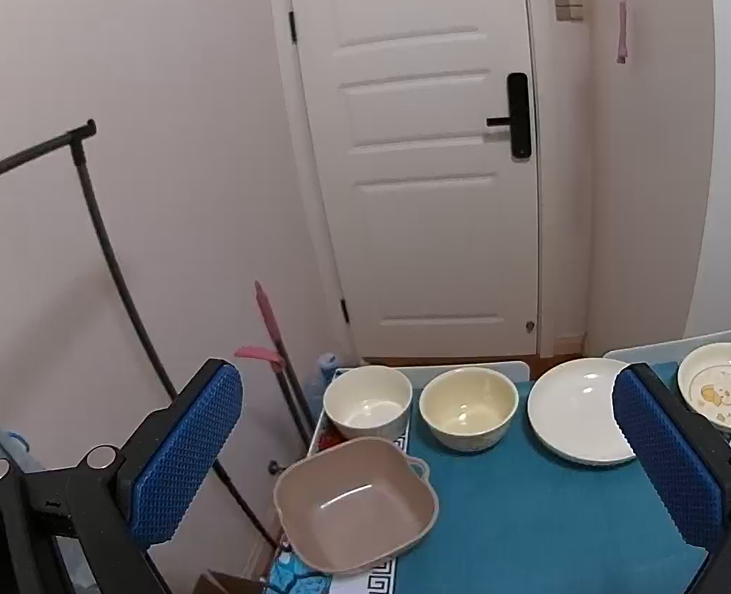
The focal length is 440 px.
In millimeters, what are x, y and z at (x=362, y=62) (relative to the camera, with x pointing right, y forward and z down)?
(-22, 1006, -587)

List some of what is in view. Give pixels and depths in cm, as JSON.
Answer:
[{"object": "plain white plate", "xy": [580, 420], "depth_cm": 44.0}, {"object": "white door", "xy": [423, 88], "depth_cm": 101.1}, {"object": "square tan bowl", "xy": [356, 506], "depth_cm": 41.8}, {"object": "cream bowl", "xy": [467, 418], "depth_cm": 48.6}, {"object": "teal cloth", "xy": [544, 560], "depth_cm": 31.9}, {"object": "white bowl", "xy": [367, 402], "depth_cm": 52.4}]

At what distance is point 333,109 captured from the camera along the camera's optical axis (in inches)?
42.69

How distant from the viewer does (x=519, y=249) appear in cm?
119.0

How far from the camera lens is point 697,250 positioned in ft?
1.653

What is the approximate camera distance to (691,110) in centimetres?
45.3

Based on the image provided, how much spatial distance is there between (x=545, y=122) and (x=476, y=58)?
240mm

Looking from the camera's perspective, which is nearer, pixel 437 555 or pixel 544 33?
pixel 437 555

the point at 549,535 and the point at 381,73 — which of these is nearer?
the point at 549,535

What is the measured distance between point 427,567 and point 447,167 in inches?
38.54

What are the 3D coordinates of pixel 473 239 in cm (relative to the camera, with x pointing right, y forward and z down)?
(30.1, 120.2, -16.1)

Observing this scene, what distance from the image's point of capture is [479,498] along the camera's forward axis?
397 mm

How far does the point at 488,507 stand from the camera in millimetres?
384

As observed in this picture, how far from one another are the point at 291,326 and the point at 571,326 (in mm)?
850

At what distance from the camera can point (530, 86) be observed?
3.088ft

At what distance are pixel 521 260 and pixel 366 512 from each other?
0.969 metres

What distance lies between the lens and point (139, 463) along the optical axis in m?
0.075

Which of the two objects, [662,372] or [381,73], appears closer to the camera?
[662,372]
